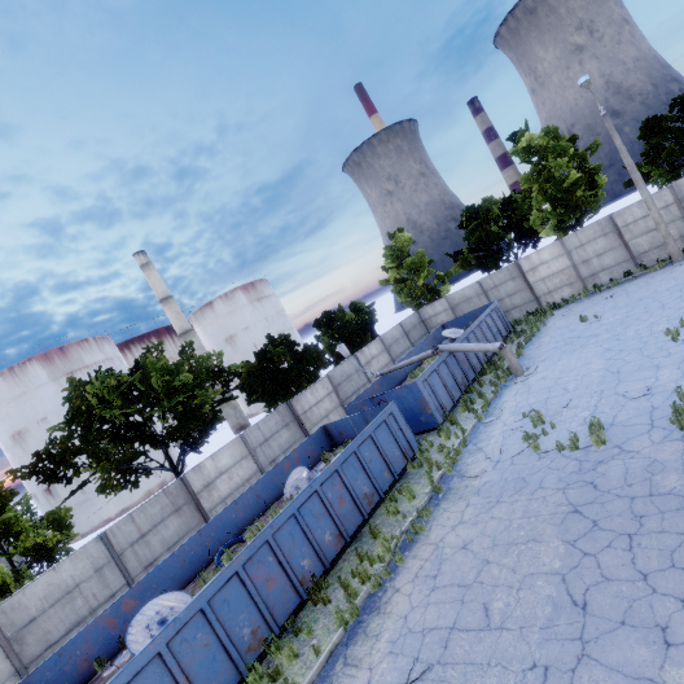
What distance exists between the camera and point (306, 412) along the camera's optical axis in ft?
70.7

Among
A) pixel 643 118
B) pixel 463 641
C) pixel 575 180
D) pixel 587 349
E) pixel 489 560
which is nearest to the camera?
pixel 463 641

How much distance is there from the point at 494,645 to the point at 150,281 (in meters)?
53.4

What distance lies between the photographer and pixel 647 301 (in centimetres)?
1772

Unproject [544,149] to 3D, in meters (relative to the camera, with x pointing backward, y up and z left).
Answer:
(-24.39, 11.82, -12.51)

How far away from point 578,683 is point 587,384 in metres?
9.97

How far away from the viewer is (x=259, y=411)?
197 feet

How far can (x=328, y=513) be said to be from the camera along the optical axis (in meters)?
12.2

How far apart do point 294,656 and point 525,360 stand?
596 inches

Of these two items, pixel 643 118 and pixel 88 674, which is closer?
pixel 88 674

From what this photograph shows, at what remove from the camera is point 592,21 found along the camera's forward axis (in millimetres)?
74543

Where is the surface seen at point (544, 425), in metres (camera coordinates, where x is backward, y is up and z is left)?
(-12.65, -2.61, -6.36)

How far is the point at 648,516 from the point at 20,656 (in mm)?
16367

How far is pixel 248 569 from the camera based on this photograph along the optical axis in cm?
1025

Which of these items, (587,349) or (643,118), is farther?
(643,118)

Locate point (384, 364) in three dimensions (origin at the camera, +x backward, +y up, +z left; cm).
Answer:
(-2725, -148, -286)

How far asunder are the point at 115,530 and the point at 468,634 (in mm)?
12310

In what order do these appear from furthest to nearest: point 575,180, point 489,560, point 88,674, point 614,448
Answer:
1. point 575,180
2. point 88,674
3. point 614,448
4. point 489,560

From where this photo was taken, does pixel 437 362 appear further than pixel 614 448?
Yes

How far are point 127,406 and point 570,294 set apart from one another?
83.3ft

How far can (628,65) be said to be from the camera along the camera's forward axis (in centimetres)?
7361

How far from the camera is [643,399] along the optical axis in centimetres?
1096

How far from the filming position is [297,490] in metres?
14.2
